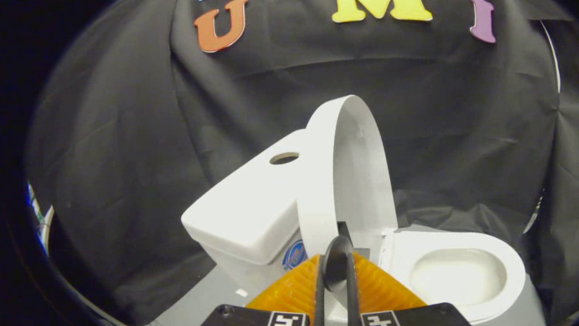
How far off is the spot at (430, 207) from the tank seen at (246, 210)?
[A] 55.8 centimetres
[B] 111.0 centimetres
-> [B]
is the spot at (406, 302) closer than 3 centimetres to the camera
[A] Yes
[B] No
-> [B]
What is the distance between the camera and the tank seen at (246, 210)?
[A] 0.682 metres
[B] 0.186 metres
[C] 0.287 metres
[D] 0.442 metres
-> [B]
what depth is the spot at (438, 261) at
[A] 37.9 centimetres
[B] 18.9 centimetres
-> [A]
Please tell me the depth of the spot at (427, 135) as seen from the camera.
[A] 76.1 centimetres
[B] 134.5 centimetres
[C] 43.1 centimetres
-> [A]
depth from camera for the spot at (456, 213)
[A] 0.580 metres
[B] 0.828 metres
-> [B]
